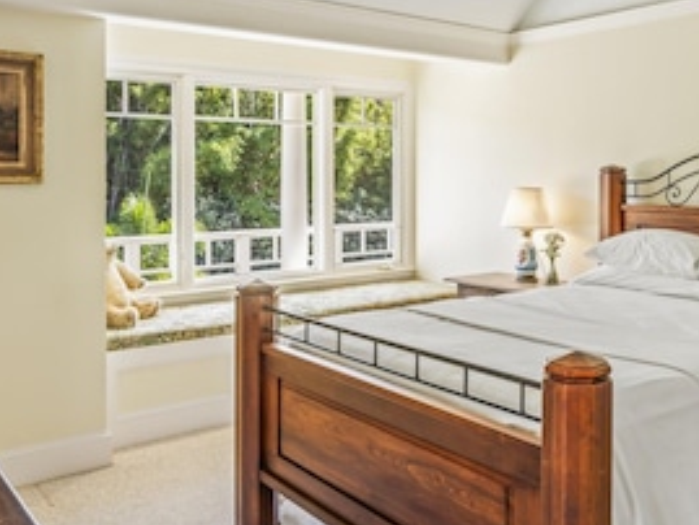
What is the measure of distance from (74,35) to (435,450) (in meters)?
2.68

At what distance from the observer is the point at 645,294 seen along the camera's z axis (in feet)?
11.5

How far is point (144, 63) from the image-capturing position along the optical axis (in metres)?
4.93

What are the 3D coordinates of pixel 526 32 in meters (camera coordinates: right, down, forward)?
(1.19, -1.54, 5.02)

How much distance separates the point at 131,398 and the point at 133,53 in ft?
6.75

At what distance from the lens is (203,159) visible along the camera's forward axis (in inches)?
211

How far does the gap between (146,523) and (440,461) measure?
1630 millimetres

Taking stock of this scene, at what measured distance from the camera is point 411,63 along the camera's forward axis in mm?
6013

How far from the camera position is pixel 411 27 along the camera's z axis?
4.73 m

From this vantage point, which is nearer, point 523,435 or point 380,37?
point 523,435

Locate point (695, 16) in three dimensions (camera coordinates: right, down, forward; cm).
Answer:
(189, -134, 396)

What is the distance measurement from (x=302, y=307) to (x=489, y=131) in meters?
1.80

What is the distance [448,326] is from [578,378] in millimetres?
1289

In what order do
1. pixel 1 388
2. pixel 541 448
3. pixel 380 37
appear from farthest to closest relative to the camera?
1. pixel 380 37
2. pixel 1 388
3. pixel 541 448

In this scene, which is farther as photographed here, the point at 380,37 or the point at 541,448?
the point at 380,37

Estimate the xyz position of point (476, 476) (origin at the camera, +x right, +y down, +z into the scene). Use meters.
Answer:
(0.36, 0.57, 2.17)

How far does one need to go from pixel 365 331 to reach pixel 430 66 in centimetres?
354

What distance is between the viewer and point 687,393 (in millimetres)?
2148

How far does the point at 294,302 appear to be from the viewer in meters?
5.30

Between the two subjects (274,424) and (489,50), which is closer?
(274,424)

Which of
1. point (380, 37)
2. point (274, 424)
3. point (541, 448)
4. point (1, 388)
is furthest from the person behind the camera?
point (380, 37)

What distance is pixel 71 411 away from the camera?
159 inches

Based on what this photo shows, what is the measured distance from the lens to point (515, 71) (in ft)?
17.0
